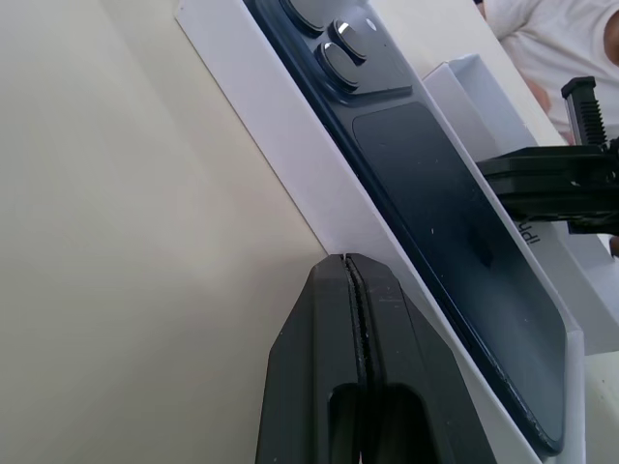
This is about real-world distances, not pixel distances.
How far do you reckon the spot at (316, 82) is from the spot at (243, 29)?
2.7cm
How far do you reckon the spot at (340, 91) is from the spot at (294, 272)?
5.2cm
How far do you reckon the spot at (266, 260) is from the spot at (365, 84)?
6.0cm
